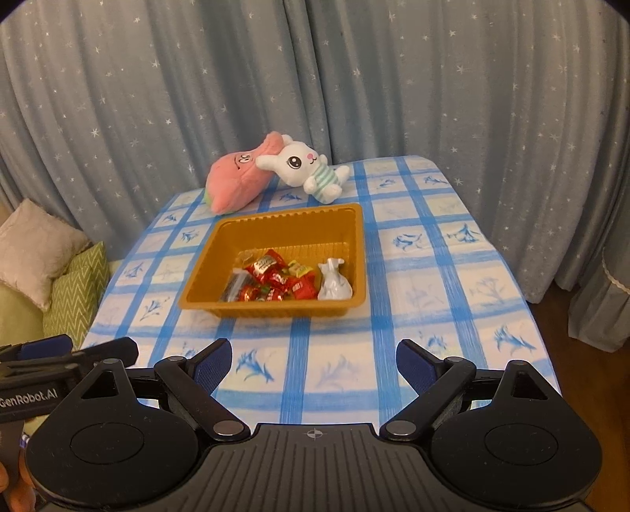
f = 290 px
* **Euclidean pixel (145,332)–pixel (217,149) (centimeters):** 61
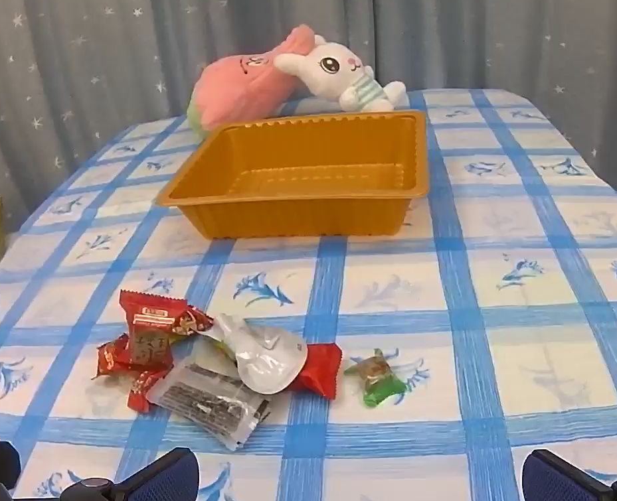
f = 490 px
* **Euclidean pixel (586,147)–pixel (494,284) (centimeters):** 75
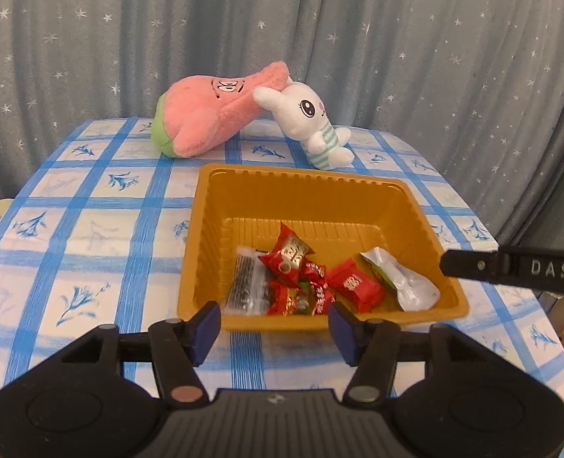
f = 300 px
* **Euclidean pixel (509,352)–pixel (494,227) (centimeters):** 99
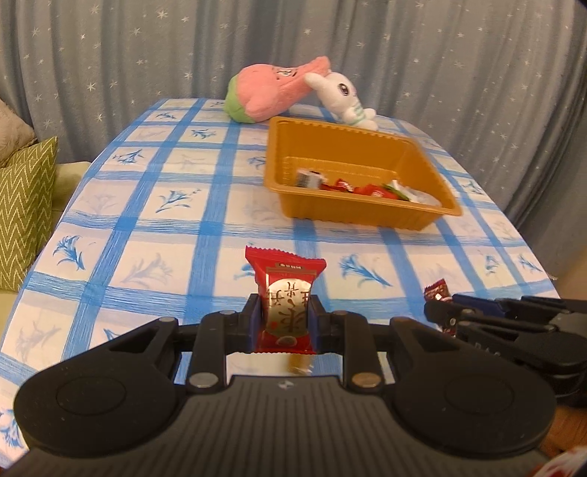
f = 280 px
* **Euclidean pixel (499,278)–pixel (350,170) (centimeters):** 31
